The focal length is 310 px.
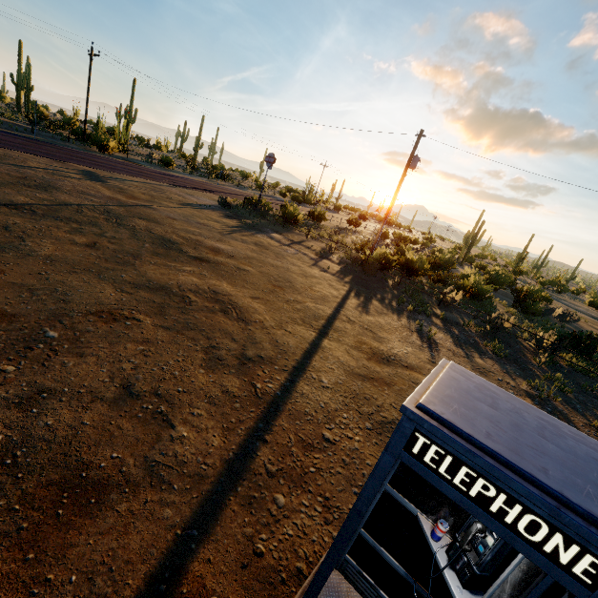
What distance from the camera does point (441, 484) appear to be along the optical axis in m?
1.53

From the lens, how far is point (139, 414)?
4279mm

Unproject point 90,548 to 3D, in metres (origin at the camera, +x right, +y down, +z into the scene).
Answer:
(-1.91, 2.28, 2.79)

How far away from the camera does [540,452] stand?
60.5 inches

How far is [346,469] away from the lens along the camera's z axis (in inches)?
179

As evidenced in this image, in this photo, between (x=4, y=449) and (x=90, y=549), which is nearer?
(x=90, y=549)

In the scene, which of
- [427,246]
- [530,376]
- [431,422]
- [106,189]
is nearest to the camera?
[431,422]

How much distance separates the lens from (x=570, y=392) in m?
10.7

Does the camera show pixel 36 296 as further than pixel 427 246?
No

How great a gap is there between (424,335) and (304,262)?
6796mm

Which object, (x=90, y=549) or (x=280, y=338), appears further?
(x=280, y=338)

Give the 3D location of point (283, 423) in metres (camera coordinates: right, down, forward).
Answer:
(-0.25, 2.03, 4.97)

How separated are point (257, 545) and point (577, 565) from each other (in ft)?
9.78

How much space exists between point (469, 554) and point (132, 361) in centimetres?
504

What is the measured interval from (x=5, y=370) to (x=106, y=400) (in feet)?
4.67

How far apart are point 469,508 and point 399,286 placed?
15.6m

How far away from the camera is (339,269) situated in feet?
54.8

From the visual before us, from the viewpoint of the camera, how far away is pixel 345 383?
21.8 ft

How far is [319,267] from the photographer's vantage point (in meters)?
15.7

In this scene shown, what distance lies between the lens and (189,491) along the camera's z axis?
3551mm

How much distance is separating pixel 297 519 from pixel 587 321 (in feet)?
131

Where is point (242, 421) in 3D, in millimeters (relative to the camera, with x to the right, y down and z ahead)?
(-875, 1898, 4756)

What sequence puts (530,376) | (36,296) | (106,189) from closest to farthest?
1. (36,296)
2. (530,376)
3. (106,189)
